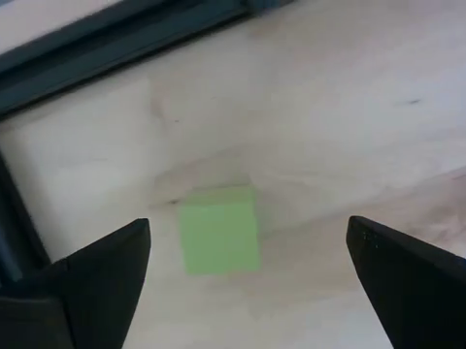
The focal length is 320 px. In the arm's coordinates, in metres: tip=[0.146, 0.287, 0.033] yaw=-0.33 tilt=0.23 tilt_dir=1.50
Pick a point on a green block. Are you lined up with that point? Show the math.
Green block: pixel (218, 231)
Where the gripper would land: (248, 224)
Gap right in the image: about -0.011 m
Gap up in the image: about -0.003 m
Image right, in the arm's axes = (cos(yaw), sin(yaw)) = (cos(-0.33), sin(-0.33)) = (0.946, -0.324)
Image up, in the arm's axes = (-sin(yaw), cos(yaw)) = (0.324, 0.946)
Move = gap right * image right + gap up * image up = -0.011 * (0.946, -0.324) + (-0.003) * (0.324, 0.946) = (-0.011, 0.001) m
New position = tip + move = (0.146, 0.287) + (-0.011, 0.001) = (0.135, 0.288) m
Length of the move = sqrt((-0.011)^2 + 0.001^2) = 0.011 m
Lined up (within 0.02 m)? 0.011 < 0.02, so yes
